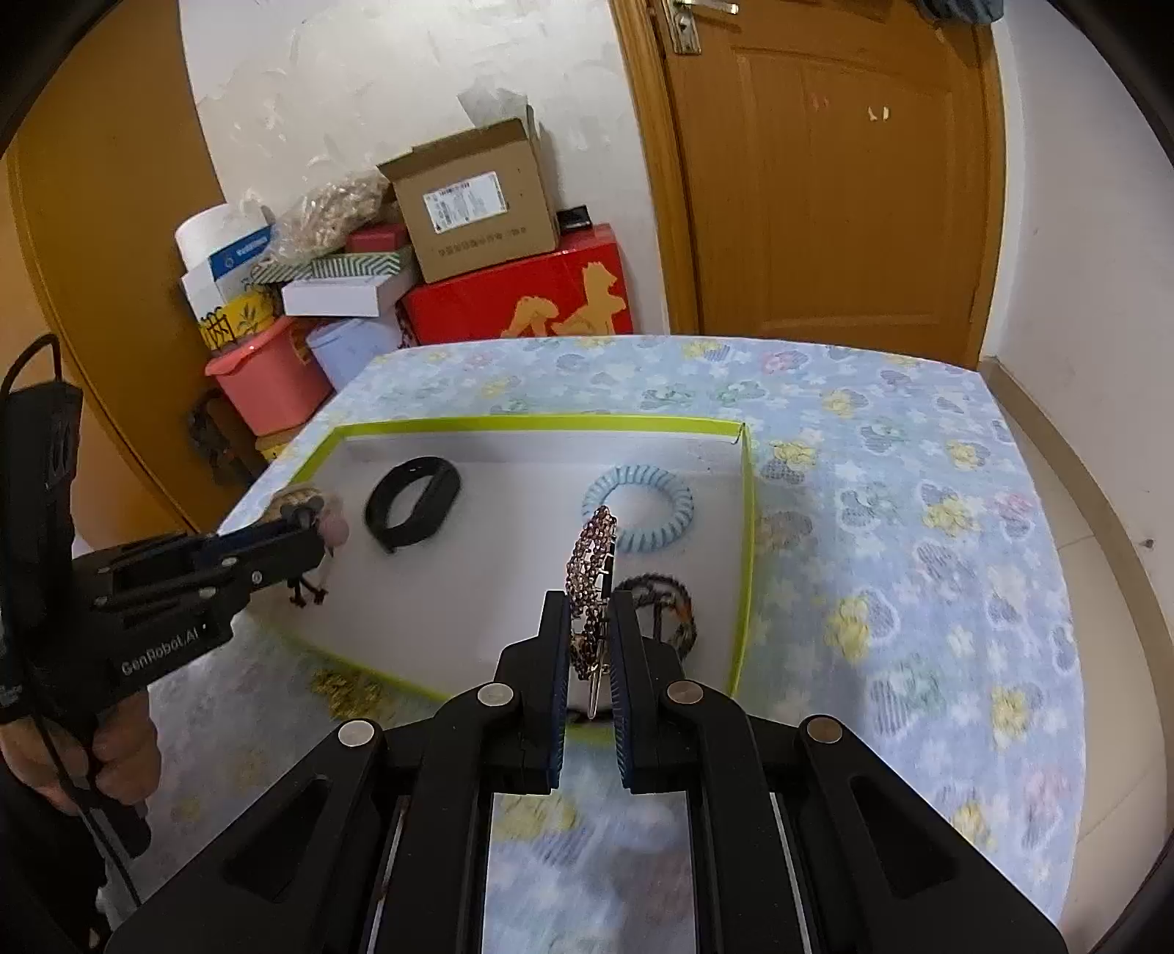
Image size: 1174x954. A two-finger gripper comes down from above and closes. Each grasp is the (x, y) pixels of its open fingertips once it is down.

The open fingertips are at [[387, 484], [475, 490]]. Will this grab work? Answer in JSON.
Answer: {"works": true}

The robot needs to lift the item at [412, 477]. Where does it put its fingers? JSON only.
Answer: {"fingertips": [[362, 505], [472, 521]]}

